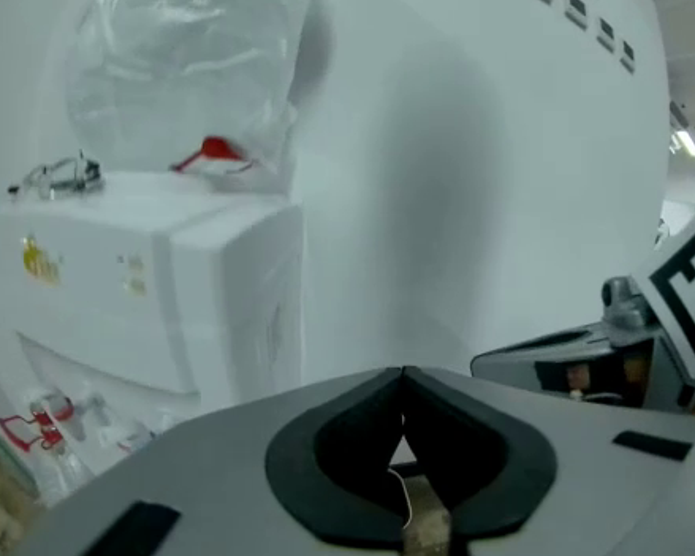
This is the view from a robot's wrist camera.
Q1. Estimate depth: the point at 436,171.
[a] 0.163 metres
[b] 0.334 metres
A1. b

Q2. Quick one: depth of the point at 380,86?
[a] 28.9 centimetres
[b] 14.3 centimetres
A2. a

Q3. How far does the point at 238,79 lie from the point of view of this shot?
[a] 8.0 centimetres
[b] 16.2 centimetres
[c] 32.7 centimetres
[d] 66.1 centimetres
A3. b

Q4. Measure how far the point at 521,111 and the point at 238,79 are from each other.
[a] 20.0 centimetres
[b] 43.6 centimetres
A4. b

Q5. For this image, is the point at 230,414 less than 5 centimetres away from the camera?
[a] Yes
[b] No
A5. b

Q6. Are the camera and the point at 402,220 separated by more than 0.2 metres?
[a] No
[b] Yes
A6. b

